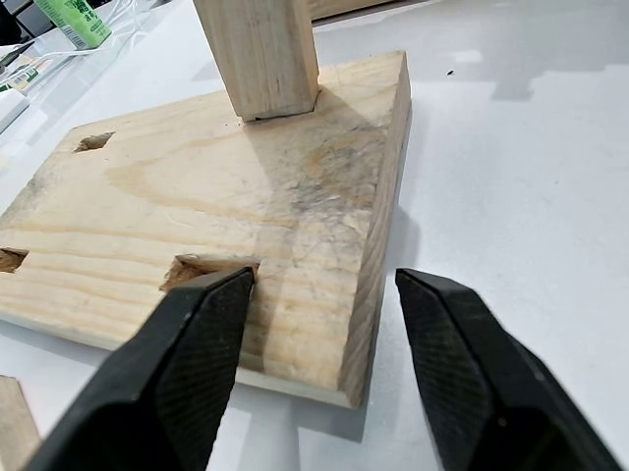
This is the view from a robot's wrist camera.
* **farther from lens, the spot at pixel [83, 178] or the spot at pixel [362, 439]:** the spot at pixel [83, 178]
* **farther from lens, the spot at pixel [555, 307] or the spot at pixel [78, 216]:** the spot at pixel [78, 216]
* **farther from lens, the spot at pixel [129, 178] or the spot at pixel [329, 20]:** the spot at pixel [329, 20]
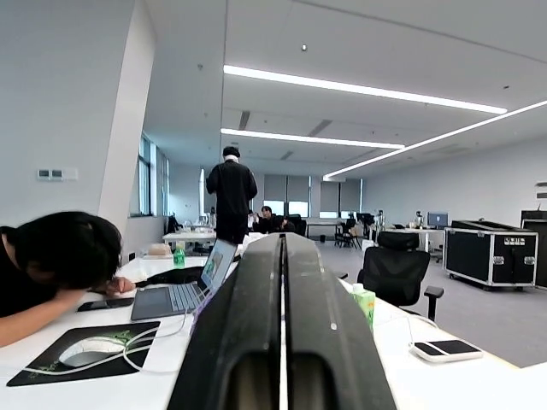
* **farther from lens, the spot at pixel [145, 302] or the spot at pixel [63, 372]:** the spot at pixel [145, 302]
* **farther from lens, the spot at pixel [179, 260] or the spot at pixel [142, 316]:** the spot at pixel [179, 260]
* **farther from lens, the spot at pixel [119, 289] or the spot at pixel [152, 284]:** the spot at pixel [152, 284]
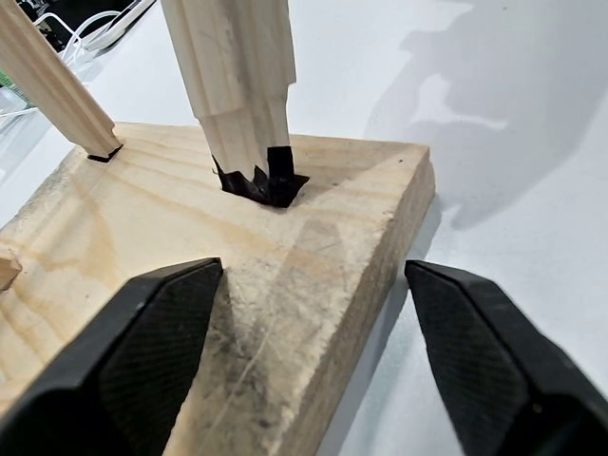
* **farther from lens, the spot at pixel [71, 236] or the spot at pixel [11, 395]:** the spot at pixel [71, 236]
